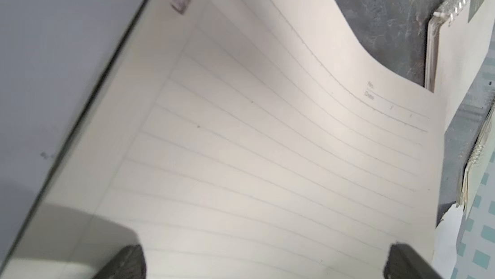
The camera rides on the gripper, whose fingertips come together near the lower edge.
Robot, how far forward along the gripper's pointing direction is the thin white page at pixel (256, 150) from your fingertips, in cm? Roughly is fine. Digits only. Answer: 4
